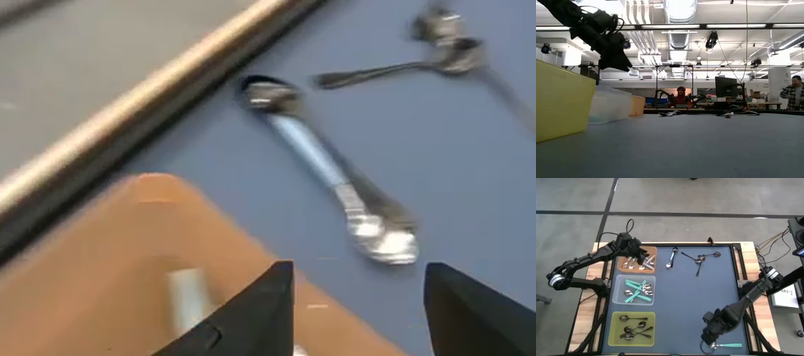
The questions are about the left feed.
Give the distance from the end effector fingertips to the shiny spoon at pixel [365, 223]. Answer: Roughly 0.204 m
